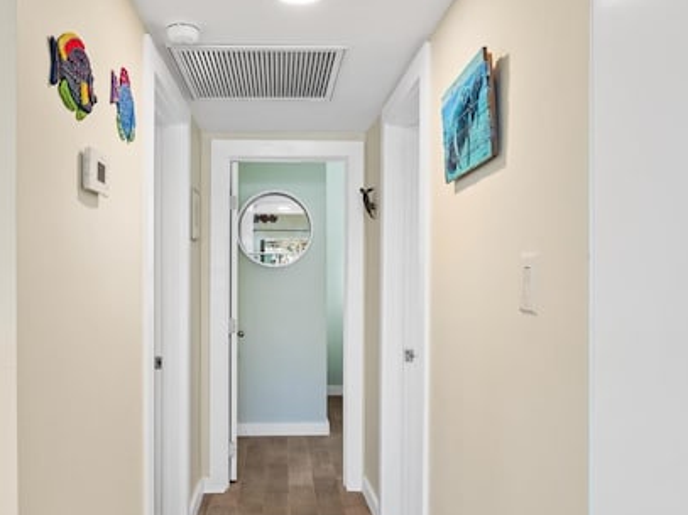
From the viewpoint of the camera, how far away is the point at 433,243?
7.40 feet

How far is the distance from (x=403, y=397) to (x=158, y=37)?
6.82ft

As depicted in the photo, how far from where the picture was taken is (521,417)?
4.81 feet

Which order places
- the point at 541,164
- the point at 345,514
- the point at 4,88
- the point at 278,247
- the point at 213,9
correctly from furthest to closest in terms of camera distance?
the point at 278,247, the point at 345,514, the point at 213,9, the point at 541,164, the point at 4,88

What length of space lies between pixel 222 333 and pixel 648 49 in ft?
10.0

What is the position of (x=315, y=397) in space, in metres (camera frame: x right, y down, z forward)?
(-0.25, 1.18, 5.14)

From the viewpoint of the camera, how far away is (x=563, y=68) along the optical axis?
124cm

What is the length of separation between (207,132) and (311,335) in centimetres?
208

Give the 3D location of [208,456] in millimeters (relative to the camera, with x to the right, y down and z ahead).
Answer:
(-830, 1222, 3666)

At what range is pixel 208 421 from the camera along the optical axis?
12.0ft

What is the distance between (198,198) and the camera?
3544 millimetres

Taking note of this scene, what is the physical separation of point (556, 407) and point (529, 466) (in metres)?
0.22

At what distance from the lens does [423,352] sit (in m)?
2.33

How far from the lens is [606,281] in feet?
3.47

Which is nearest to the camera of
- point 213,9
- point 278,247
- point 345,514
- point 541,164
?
point 541,164

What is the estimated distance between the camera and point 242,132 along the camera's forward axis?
3.70 meters

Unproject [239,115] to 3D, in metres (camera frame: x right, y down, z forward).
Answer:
(-0.57, -0.77, 3.31)

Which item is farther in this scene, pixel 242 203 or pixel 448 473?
pixel 242 203

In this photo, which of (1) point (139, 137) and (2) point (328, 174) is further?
(2) point (328, 174)

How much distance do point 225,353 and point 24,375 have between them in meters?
2.58

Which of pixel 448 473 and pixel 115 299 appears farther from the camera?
pixel 448 473

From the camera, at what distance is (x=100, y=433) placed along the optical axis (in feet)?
5.16

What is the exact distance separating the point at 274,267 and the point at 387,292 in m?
1.97
